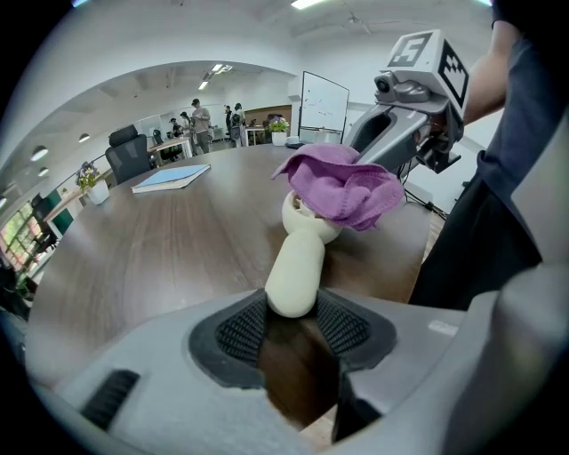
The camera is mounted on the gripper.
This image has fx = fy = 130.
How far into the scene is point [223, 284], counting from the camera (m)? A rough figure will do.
That's 0.11 m.
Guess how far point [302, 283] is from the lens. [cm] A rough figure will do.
The depth is 9 cm.
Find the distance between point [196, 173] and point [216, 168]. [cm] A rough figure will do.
Around 7 cm.
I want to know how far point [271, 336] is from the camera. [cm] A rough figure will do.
Depth: 8 cm.
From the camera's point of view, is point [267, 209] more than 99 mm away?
yes
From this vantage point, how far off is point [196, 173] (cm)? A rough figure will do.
I'd estimate 31 cm.
